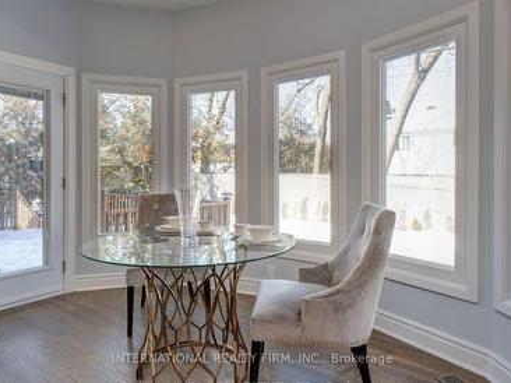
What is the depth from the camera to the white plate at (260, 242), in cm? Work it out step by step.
Edge pixels: (237, 241), (283, 239)
True size across the line of sight ≈ 28.5 cm
Apparent size = √((283 - 237)² + (241 - 239)²) = 46 px
Focal length ≈ 380 px
Depth = focal length × true size / apparent size = 380 × 28.5 / 46 = 235.4 cm
